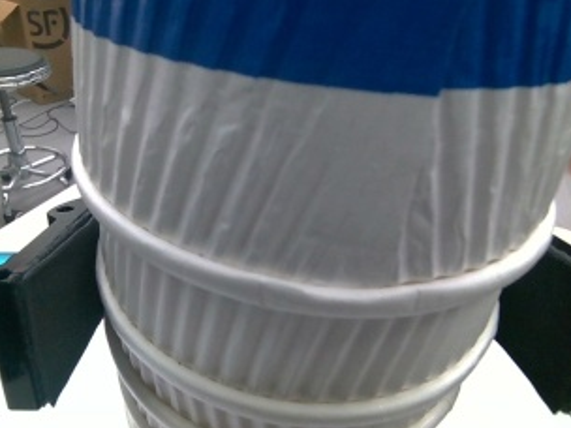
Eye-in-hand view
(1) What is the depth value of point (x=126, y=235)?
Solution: Approximately 0.052m
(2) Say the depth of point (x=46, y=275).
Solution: Approximately 0.066m
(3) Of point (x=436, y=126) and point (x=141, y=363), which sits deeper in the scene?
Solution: Point (x=141, y=363)
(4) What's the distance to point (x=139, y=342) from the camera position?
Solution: Approximately 0.060m
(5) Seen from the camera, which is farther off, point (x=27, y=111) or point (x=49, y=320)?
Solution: Point (x=27, y=111)
